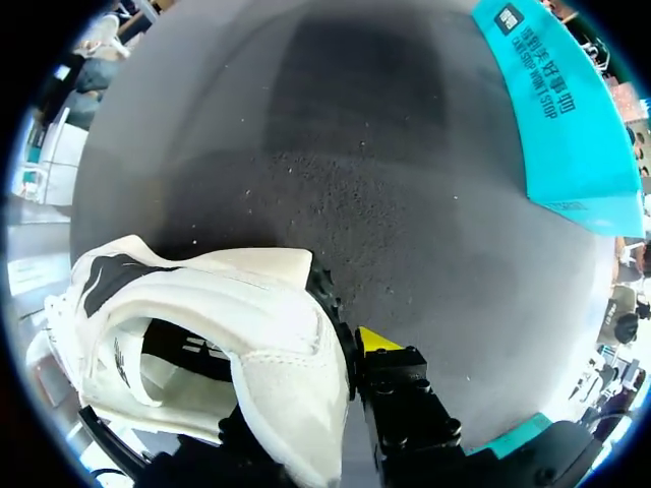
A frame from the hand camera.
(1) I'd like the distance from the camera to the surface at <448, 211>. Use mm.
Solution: Around 152 millimeters.
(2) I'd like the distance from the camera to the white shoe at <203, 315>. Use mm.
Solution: Around 61 millimeters.
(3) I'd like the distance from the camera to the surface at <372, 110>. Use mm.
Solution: Around 142 millimeters.
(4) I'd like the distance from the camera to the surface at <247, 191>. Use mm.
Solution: Around 142 millimeters.
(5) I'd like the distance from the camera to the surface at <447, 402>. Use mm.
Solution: Around 171 millimeters.
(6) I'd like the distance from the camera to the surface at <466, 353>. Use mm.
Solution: Around 165 millimeters.
